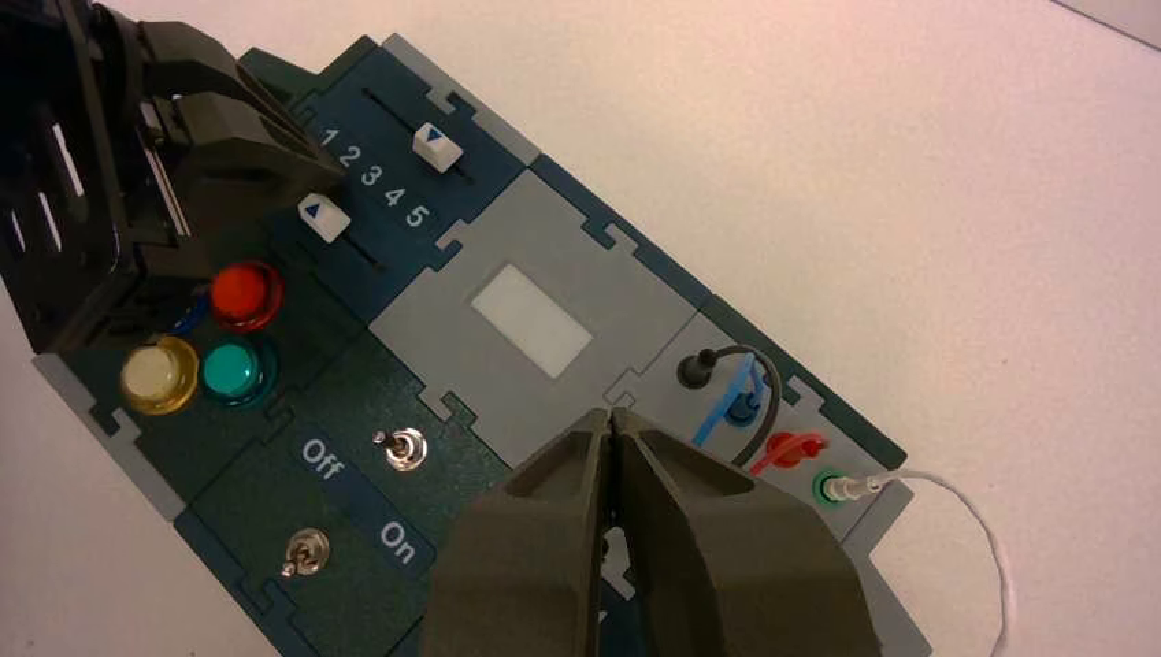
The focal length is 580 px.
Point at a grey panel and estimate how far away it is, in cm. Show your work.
Pixel: (531, 318)
Opposite edges: (428, 406), (621, 233)
Size in pixels = sqrt((621 - 428)^2 + (406 - 233)^2) = 259 px
Real size ≈ 10.9 cm
Depth = focal length * real size / size in pixels = 580 * 10.9 / 259 = 24.4 cm
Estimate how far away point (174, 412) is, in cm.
24.0
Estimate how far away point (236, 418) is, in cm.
23.9
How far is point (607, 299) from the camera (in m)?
0.246
